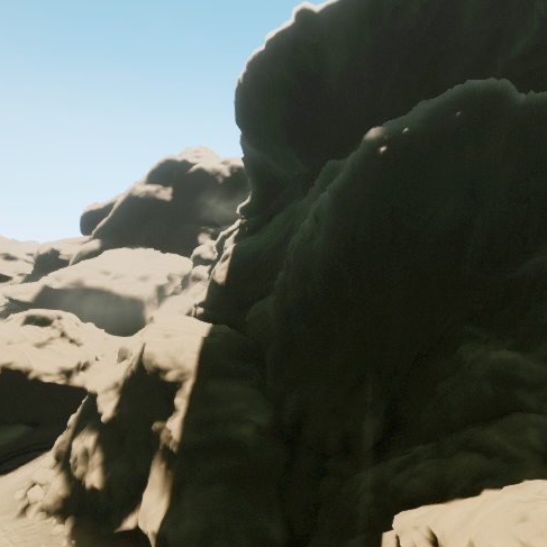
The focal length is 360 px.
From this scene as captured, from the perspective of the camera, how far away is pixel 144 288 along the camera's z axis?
75.4 meters

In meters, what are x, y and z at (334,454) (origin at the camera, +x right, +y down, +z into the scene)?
(3.67, 10.61, 22.16)

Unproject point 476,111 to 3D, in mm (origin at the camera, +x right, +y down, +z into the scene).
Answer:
(11266, -8962, 18574)

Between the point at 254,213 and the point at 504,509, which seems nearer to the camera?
the point at 504,509

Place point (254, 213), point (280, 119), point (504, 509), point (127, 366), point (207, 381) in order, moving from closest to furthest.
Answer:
point (504, 509)
point (207, 381)
point (127, 366)
point (280, 119)
point (254, 213)

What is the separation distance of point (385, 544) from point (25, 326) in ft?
144

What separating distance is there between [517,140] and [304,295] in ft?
50.4

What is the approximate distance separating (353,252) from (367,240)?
1095mm

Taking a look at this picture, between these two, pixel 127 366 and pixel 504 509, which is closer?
pixel 504 509

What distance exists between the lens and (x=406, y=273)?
69.8ft

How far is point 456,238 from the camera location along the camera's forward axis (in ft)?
67.5

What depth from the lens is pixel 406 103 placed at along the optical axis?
33.8 meters

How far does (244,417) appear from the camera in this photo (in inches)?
1033

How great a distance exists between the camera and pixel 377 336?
21.6m

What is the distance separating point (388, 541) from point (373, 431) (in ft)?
33.4

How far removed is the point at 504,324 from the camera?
20328 millimetres

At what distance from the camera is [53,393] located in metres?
40.5

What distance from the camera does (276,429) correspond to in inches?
1018

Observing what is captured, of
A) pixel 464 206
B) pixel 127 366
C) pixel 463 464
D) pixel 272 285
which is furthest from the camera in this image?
pixel 272 285

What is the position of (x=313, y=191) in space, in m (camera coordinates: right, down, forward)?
(4.20, -8.49, 36.05)

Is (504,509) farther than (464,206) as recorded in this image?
No

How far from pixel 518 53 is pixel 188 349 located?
4393 cm

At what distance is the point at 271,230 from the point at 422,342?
25.8 meters
